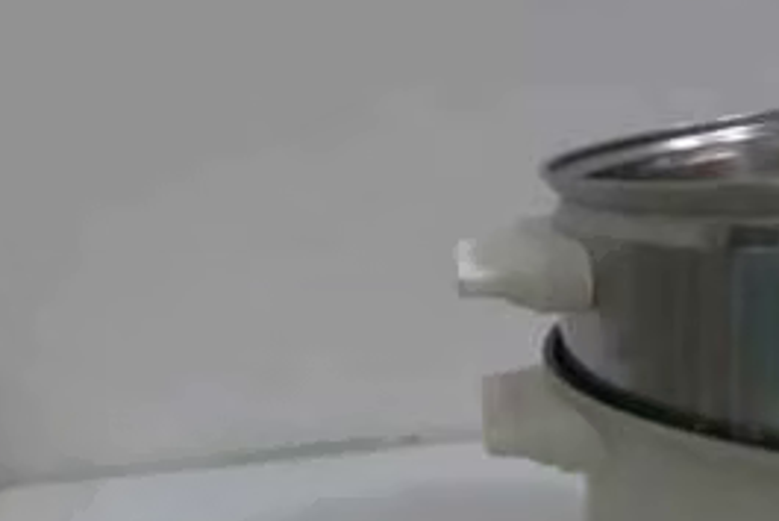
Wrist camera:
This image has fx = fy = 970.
Range to the white handle at (524, 266)? Tell me briefly.
Looks like 32 cm.
Can you estimate how wide the white handle at (524, 266) actually is? Tell me briefly.
4 cm, roughly.
